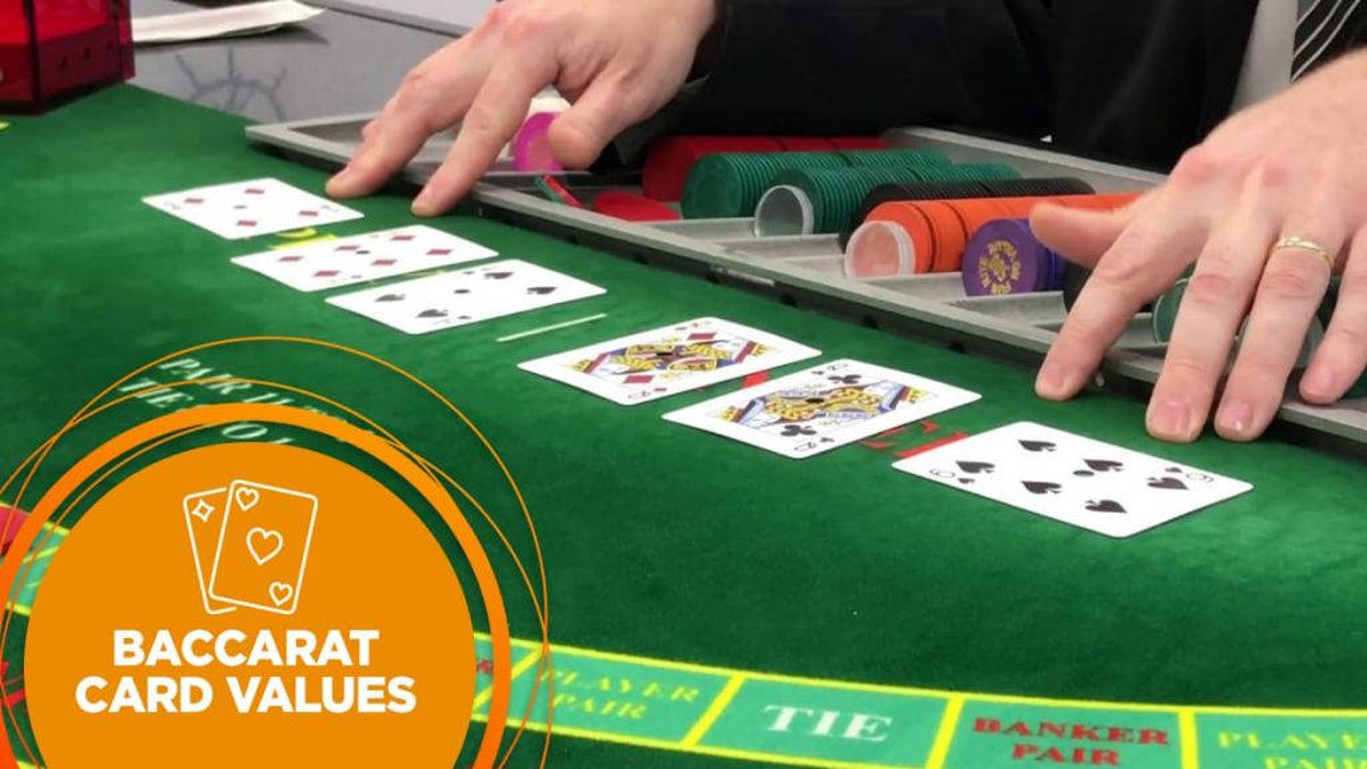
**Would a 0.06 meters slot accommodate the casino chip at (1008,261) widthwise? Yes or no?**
Yes.

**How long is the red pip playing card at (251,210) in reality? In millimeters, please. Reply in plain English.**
The overall length of the red pip playing card at (251,210) works out to 94 millimeters.

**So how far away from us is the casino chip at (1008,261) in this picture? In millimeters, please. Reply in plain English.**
Along the camera's viewing axis, the casino chip at (1008,261) is 1066 millimeters out.

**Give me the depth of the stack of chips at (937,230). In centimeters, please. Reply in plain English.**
The estimated depth of the stack of chips at (937,230) from the camera is 108.1 centimeters.

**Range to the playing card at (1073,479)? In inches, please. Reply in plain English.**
The depth of the playing card at (1073,479) is 34.7 inches.

